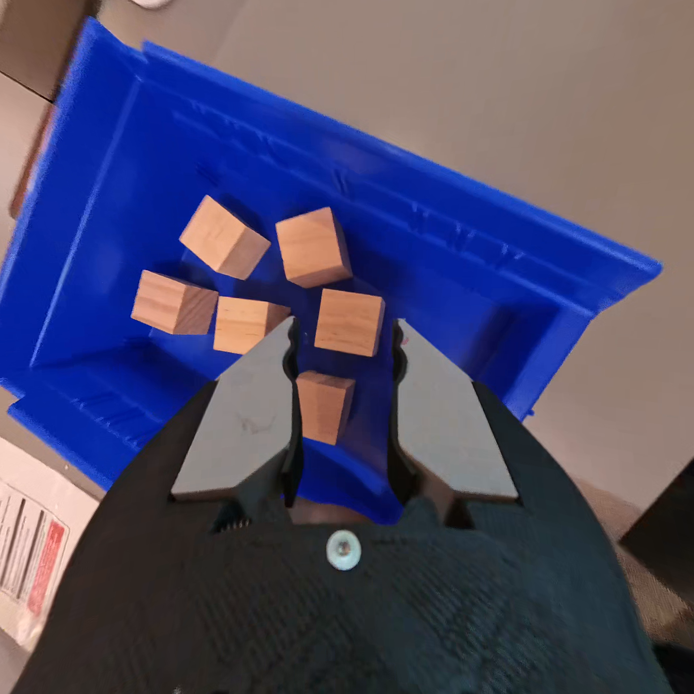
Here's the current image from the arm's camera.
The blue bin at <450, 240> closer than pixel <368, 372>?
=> yes
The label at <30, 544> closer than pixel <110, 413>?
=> no
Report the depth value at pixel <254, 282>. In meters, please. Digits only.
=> 0.242
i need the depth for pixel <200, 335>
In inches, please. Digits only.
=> 10.0
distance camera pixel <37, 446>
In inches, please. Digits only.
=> 12.0
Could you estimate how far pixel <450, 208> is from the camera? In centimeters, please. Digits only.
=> 13.1
